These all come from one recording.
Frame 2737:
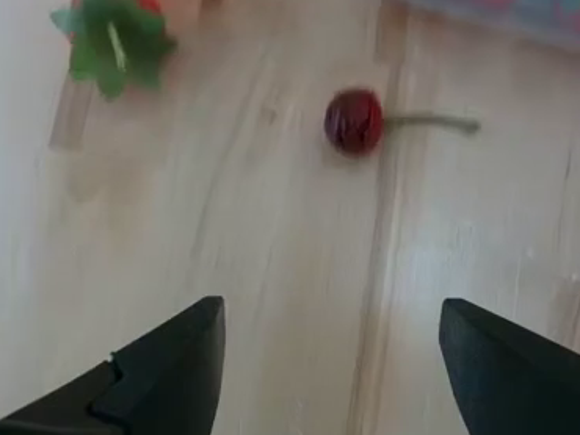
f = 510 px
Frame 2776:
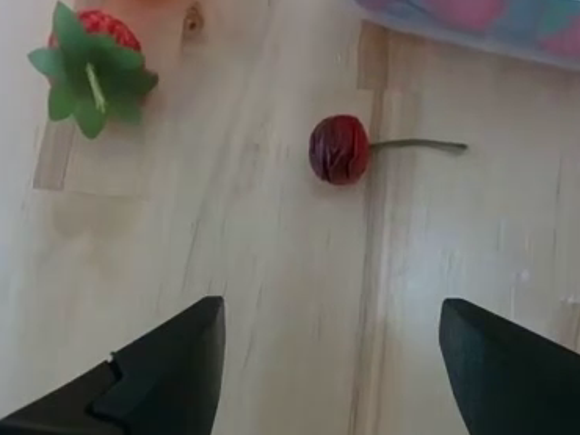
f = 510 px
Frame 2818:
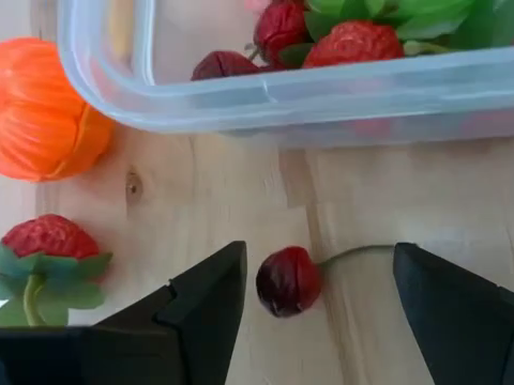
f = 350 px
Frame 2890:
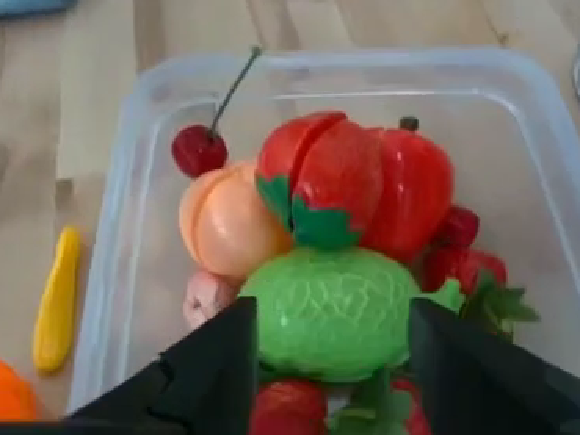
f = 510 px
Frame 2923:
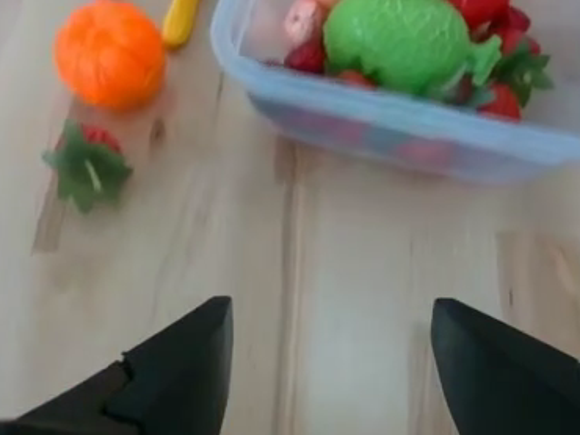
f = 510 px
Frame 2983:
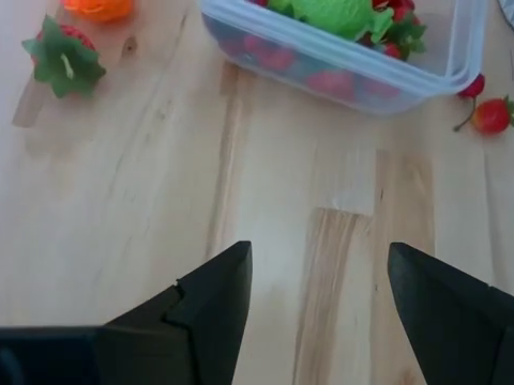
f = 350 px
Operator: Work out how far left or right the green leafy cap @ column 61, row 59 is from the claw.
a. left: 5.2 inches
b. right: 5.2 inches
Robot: a
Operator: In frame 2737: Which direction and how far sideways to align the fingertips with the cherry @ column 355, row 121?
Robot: right: 0.4 inches
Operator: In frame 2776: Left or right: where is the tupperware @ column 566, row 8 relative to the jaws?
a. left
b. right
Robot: b
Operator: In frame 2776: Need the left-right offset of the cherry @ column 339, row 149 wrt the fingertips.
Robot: right: 0.2 inches
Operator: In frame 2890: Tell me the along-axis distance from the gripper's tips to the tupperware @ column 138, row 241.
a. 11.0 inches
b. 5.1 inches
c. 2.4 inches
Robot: b
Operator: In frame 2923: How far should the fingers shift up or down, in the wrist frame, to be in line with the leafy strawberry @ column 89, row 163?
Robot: up: 0.3 inches
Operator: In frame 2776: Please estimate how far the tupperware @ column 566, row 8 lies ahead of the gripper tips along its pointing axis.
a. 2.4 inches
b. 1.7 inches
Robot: b
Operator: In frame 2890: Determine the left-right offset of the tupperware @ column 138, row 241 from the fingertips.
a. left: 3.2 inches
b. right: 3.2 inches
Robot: a
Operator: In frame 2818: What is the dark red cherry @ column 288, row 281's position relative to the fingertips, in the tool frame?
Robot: left: 0.4 inches, down: 0.2 inches, back: 0.2 inches
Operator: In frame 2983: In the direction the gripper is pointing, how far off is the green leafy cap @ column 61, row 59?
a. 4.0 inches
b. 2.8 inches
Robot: a
